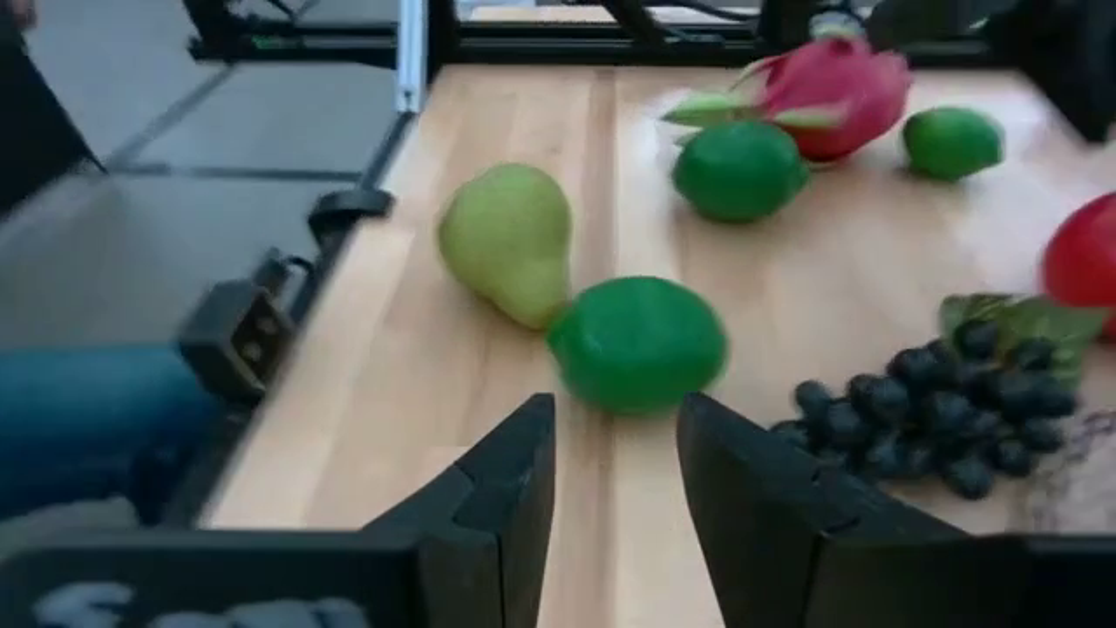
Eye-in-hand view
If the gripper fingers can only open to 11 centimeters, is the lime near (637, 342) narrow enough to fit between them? yep
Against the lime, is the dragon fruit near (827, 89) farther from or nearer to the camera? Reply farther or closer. farther
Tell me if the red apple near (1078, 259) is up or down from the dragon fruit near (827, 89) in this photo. down
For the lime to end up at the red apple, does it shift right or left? right
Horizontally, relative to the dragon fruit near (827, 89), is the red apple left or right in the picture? right
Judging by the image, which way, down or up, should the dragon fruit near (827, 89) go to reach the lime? down
